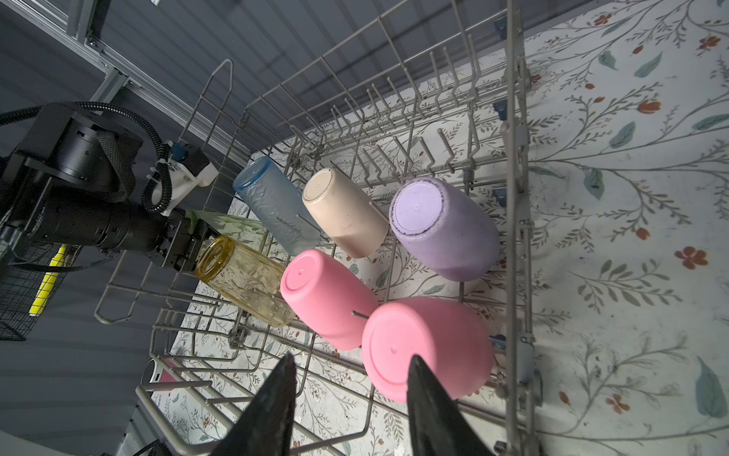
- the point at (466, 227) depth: 194 millimeters
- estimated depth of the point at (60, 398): 574 millimeters
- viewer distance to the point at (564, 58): 335 millimeters
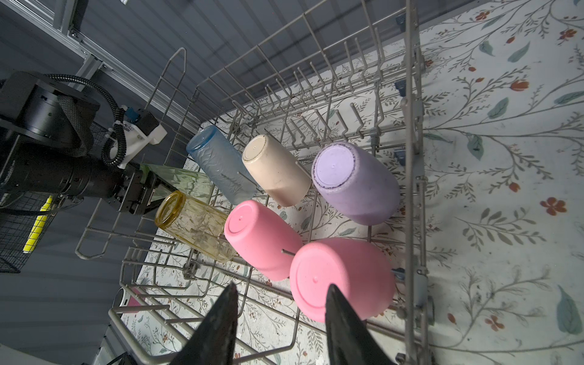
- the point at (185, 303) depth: 485 millimeters
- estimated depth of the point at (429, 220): 262 millimeters
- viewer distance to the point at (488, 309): 204 millimeters
